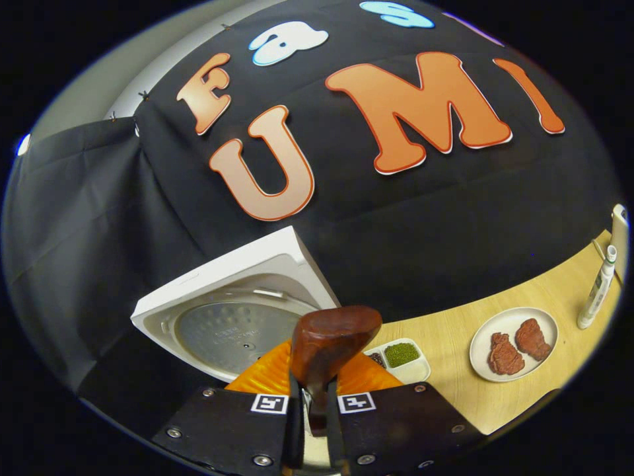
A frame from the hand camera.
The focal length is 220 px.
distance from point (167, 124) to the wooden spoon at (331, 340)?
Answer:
Between point (167, 124) and the wooden spoon at (331, 340), the distance is 94.5 centimeters.
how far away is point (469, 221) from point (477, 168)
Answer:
Point (477, 168) and point (469, 221) are 14.4 centimeters apart.
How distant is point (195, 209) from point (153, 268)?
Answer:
Point (195, 209) lies at a distance from point (153, 268) of about 28.3 centimeters.
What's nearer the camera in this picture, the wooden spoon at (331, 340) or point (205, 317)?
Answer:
In the depth comparison of the wooden spoon at (331, 340) and point (205, 317), the closer one is the wooden spoon at (331, 340).
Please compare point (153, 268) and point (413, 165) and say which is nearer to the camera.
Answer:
Of point (153, 268) and point (413, 165), the lower depth value goes to point (413, 165).
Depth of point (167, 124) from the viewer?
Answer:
Point (167, 124) sits 56.0 centimeters from the camera.
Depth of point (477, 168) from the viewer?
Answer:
The distance from the camera to point (477, 168) is 34.9 centimeters.
